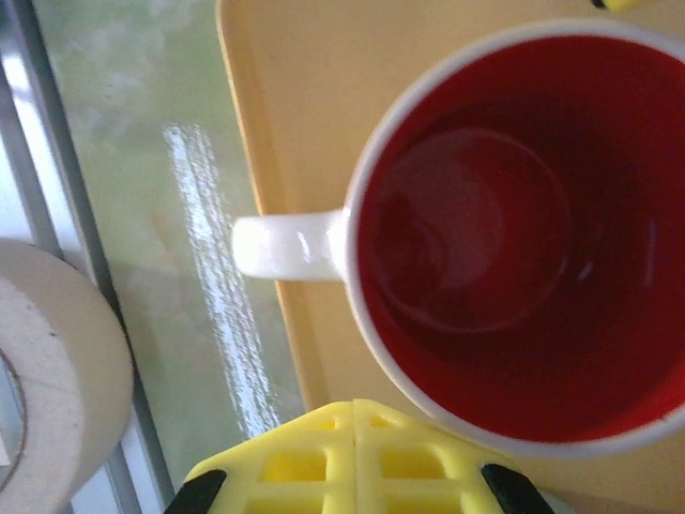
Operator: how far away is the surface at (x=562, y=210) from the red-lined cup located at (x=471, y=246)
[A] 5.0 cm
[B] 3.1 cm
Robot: B
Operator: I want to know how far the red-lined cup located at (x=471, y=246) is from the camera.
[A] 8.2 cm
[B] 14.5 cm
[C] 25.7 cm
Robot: B
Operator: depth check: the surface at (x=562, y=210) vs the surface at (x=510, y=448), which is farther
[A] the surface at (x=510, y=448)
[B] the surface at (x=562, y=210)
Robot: B
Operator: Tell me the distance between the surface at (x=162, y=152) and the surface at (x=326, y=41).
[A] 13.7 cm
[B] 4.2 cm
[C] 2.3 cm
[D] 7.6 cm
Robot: D
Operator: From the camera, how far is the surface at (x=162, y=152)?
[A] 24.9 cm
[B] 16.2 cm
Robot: B
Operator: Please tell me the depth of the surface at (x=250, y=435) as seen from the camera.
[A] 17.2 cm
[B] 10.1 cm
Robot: A
